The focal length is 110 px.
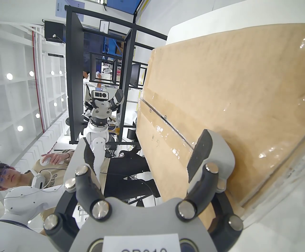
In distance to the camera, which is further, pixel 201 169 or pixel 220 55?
pixel 220 55

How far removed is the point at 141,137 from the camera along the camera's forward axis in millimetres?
306

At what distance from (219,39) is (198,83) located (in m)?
0.040

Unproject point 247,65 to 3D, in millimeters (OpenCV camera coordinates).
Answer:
(68, -41, 73)

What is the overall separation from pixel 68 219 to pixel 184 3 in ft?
7.533

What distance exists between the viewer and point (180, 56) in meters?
0.153

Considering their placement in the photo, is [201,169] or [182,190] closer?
[201,169]

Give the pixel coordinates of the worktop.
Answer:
(191, 25)

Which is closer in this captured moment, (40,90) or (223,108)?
(223,108)

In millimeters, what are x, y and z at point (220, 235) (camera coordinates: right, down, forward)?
(36, 54, 54)

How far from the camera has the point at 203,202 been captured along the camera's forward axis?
0.058m

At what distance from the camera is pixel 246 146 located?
0.235 feet

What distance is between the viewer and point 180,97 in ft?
0.480

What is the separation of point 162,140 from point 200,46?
136 millimetres

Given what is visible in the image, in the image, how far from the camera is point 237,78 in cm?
7.9

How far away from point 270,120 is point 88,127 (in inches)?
20.21

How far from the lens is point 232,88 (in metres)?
0.083

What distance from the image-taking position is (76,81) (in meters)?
0.739
